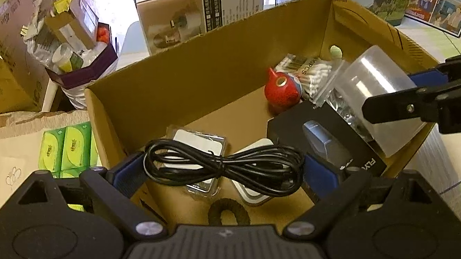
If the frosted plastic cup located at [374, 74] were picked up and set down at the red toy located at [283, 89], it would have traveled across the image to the left.
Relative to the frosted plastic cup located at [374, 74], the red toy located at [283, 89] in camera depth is farther.
